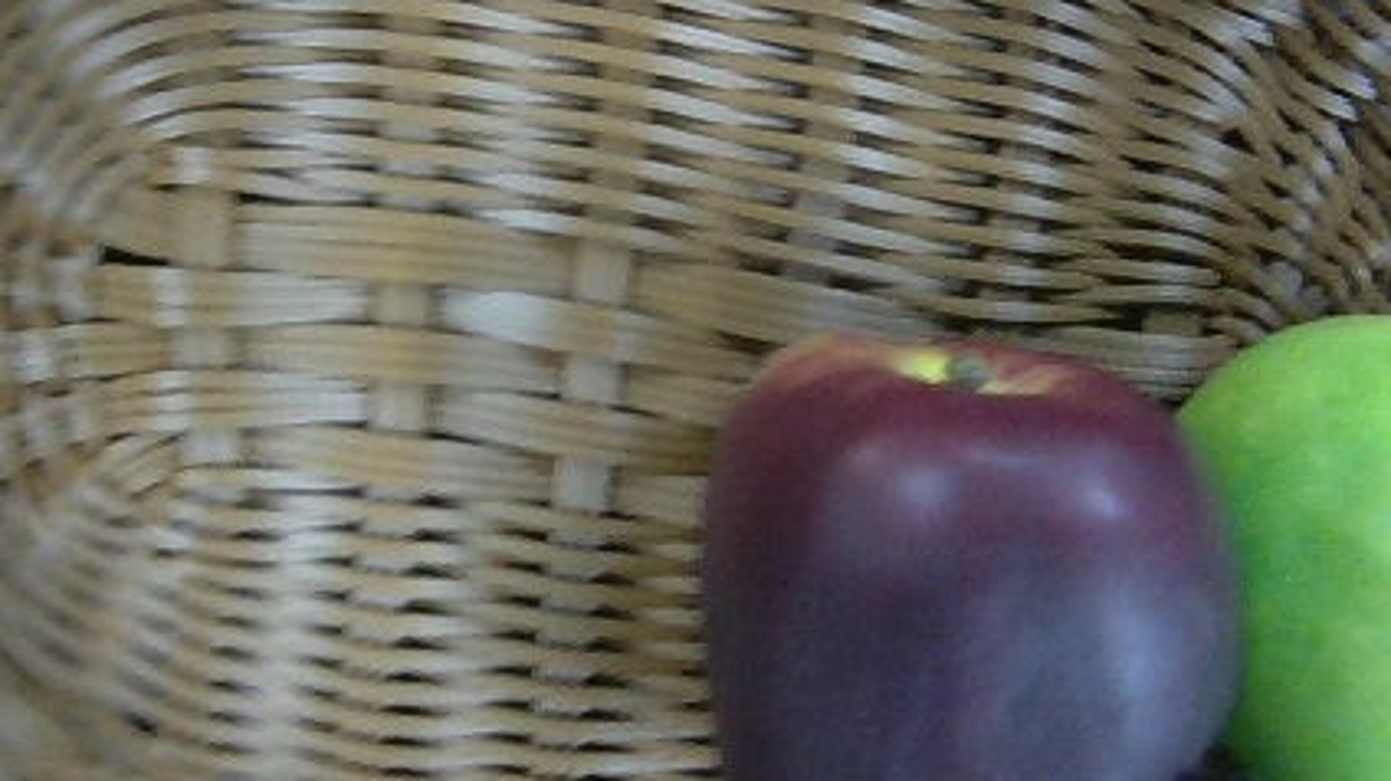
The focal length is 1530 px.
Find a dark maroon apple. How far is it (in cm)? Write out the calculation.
Position in the image: (975, 618)
Edges: (710, 661), (1238, 661)
Span in pixels = 1238 − 710 = 528 px
Real span ≈ 7.0 cm
Distance from the camera = focal length × real span / span in pixels = 1530 × 7.0 / 528 = 20.3 cm
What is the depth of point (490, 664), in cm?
25.4
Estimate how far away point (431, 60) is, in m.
0.242
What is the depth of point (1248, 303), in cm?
26.4
